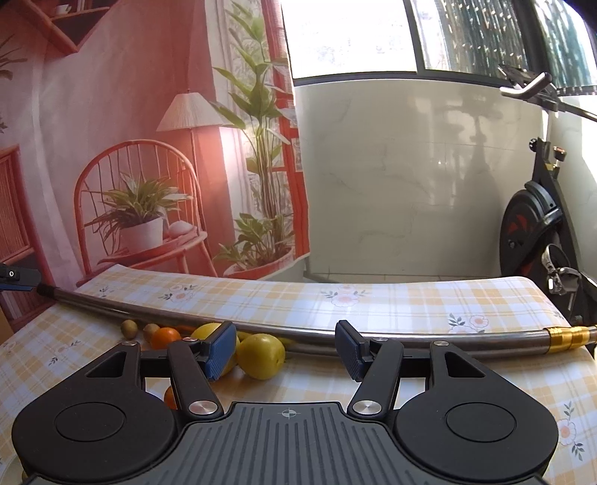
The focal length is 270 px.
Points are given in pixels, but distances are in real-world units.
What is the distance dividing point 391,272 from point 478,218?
542 mm

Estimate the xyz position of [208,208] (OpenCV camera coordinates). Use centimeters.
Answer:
(-25.8, -17.6, 89.9)

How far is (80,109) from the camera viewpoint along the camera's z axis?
0.52 m

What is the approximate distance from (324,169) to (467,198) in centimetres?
71.4

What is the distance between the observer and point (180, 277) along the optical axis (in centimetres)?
53.7

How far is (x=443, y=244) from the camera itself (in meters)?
1.23

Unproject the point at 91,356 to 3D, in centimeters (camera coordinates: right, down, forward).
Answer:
(-27.1, 13.3, 30.5)

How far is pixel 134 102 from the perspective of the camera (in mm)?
629

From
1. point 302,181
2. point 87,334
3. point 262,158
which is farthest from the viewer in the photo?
point 302,181

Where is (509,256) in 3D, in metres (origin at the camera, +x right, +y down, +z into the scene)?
(0.943, -0.020, 0.893)

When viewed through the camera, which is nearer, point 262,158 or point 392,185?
point 262,158

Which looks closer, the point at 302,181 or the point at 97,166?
the point at 97,166

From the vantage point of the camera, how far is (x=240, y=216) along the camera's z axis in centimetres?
99.7

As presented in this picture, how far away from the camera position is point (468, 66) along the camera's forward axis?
3.123 ft

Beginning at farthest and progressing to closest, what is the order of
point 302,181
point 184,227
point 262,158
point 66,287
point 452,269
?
point 452,269
point 302,181
point 262,158
point 184,227
point 66,287

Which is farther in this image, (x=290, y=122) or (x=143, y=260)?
(x=290, y=122)

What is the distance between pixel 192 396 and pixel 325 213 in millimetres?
1312

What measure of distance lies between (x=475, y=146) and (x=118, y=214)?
145.8cm

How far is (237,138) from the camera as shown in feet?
2.97

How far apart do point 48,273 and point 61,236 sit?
11.0cm

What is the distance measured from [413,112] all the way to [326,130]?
1.384 ft

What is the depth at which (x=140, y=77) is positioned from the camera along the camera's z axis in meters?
0.61

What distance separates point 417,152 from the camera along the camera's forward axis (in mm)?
1107
